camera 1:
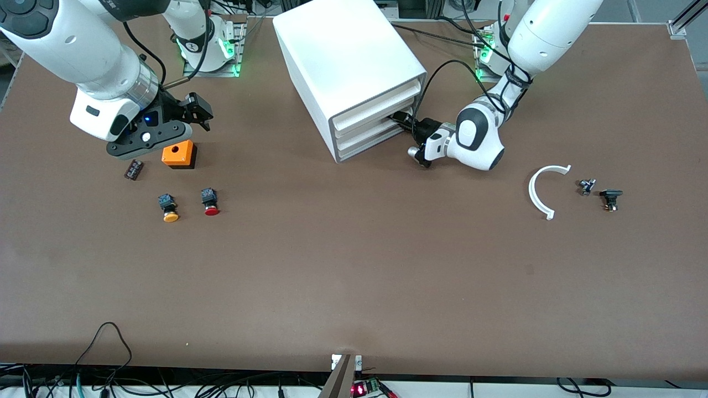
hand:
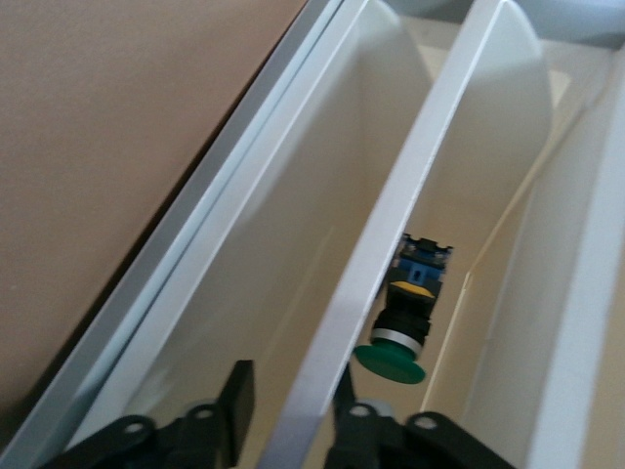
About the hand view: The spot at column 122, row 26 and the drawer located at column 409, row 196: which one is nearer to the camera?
The spot at column 122, row 26.
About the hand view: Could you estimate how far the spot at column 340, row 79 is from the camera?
21.6 centimetres.
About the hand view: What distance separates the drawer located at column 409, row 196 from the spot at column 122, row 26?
10.7 centimetres.
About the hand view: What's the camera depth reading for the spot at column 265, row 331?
26.9 centimetres.
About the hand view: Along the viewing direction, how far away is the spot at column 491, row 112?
23.9 centimetres.
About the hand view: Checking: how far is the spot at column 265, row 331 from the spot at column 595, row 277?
19.8 centimetres.
